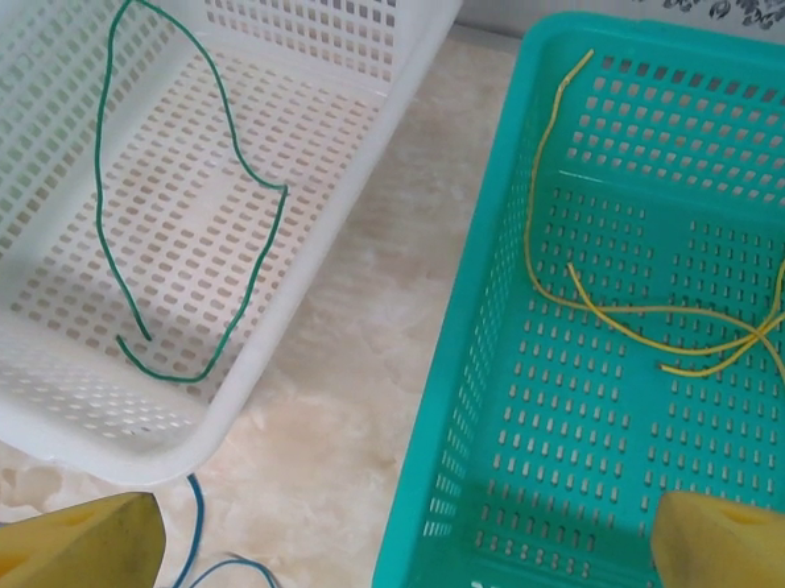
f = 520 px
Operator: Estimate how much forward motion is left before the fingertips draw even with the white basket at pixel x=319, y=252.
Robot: Roughly 6.7 inches.
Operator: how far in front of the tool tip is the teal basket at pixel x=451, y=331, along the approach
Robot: Approx. 5.6 inches.
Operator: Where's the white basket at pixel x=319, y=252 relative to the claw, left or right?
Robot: For the white basket at pixel x=319, y=252, it's left.
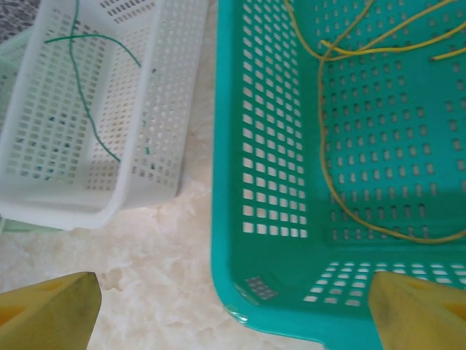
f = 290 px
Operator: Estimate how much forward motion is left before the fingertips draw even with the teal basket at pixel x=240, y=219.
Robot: Roughly 3.0 inches.
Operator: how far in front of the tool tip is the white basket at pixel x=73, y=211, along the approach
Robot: Approx. 5.7 inches.
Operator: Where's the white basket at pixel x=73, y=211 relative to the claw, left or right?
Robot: For the white basket at pixel x=73, y=211, it's left.
